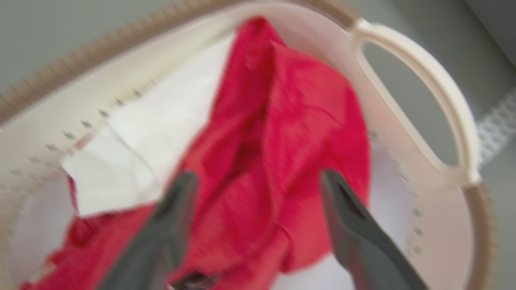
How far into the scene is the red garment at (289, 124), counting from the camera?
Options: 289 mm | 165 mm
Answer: 165 mm
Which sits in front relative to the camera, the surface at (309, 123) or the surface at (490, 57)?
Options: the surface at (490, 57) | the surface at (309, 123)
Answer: the surface at (309, 123)
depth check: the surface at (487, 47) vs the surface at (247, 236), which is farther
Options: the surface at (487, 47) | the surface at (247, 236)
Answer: the surface at (487, 47)
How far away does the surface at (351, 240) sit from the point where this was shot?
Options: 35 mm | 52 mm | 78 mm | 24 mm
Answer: 78 mm
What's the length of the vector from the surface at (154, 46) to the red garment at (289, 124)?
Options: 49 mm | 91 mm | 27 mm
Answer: 91 mm
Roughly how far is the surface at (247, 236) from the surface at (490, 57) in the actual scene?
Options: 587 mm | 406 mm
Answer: 406 mm
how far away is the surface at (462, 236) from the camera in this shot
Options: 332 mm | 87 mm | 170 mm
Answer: 170 mm
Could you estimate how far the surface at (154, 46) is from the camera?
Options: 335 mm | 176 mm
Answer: 176 mm
